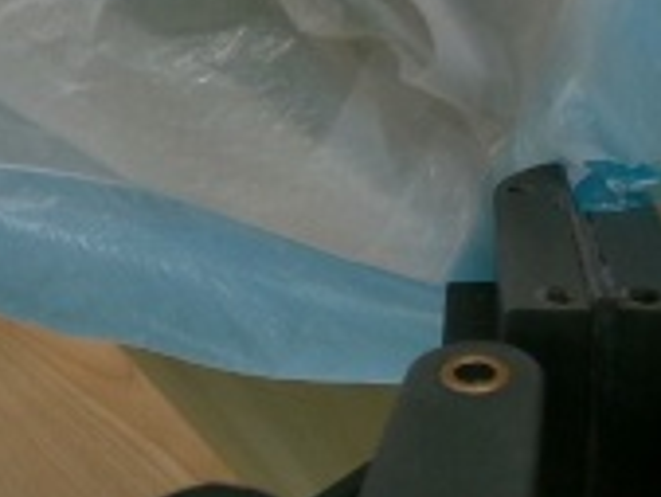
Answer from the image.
**What distance separates the spot at x=361, y=135 from the camera in centimetres? Answer in a sentence.**
The camera is 11.3 centimetres from the spot at x=361, y=135.

**What distance separates the spot at x=177, y=483 from the camera in centimetres? Answer in a sentence.**
The camera is 27.6 centimetres from the spot at x=177, y=483.

**What distance separates the spot at x=248, y=52 from the camera in centimetres? Answer in a sentence.**
The camera is 11.1 centimetres from the spot at x=248, y=52.

